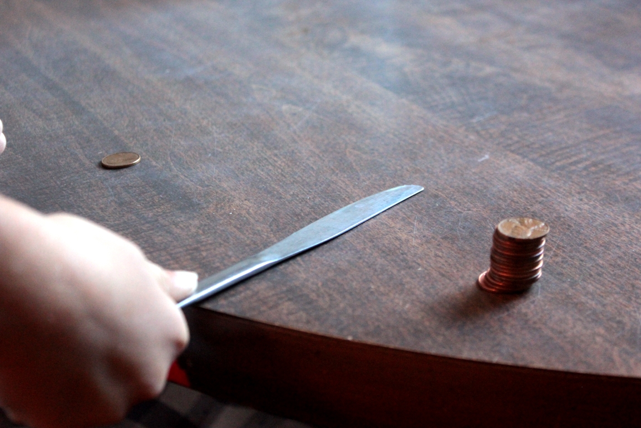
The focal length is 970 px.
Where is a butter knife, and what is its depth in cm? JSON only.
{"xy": [302, 239], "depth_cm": 36.6}
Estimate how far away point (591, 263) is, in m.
0.358
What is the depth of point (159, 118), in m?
0.485
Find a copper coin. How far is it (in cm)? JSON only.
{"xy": [523, 228], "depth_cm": 33.1}
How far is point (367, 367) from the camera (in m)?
0.329
